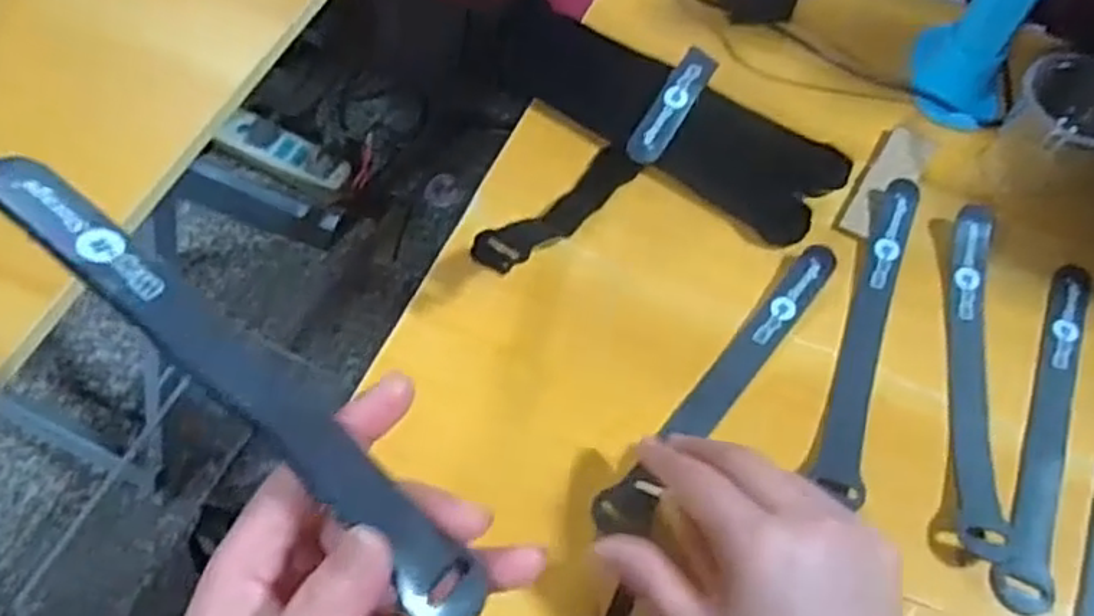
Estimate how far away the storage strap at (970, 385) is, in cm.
43.5
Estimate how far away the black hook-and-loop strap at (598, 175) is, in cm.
45.8
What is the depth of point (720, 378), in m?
0.426
